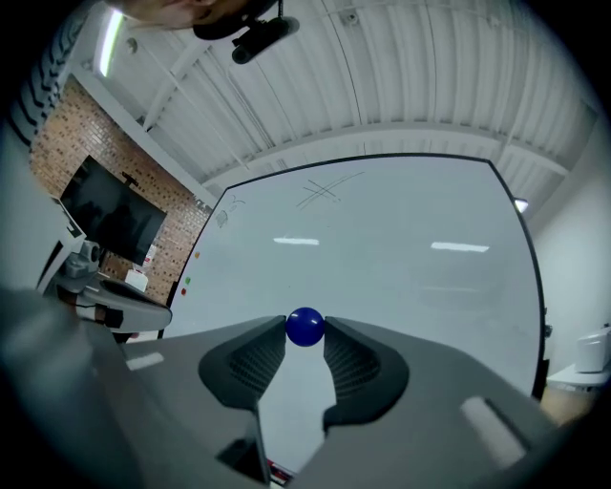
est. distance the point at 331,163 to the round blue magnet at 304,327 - 51.0 cm
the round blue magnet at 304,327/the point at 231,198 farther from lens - The point at 231,198
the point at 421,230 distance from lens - 25.7 cm
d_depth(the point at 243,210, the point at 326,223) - 16.8 cm
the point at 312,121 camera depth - 123.2 cm
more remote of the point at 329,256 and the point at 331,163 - The point at 331,163
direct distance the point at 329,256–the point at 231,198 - 56.7 cm
